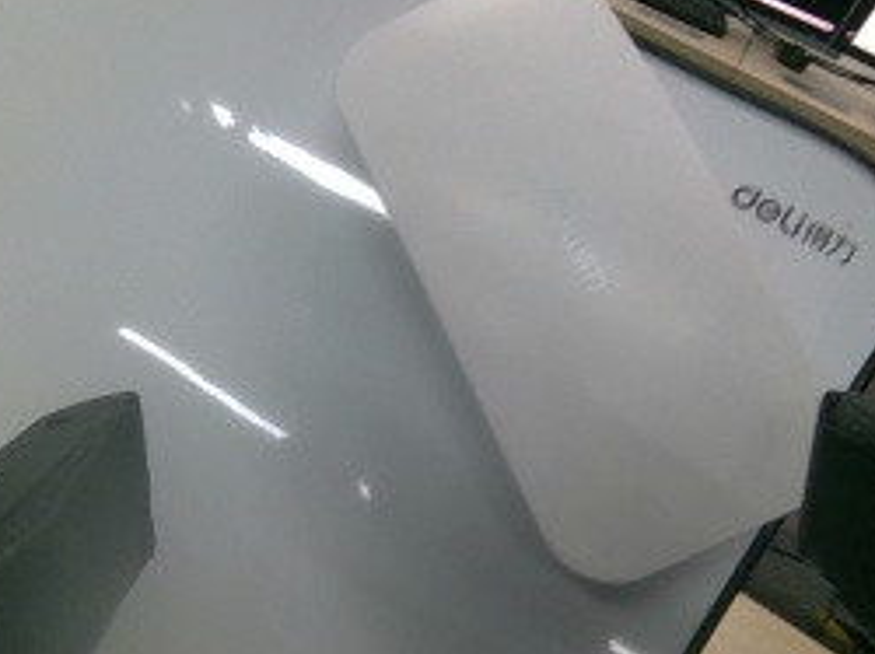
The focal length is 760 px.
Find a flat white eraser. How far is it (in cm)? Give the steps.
Position in the image: (579, 274)
Endpoints: (449, 335), (722, 199)
Apparent size = sqrt((722 - 449)**2 + (335 - 199)**2) = 305 px
Physical size ~ 6.3 cm
Depth = focal length * physical size / apparent size = 760 * 6.3 / 305 = 15.7 cm
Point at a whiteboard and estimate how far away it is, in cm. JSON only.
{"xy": [103, 274], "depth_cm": 19.5}
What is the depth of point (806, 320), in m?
0.163
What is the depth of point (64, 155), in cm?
20.1
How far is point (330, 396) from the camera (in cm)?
18.2
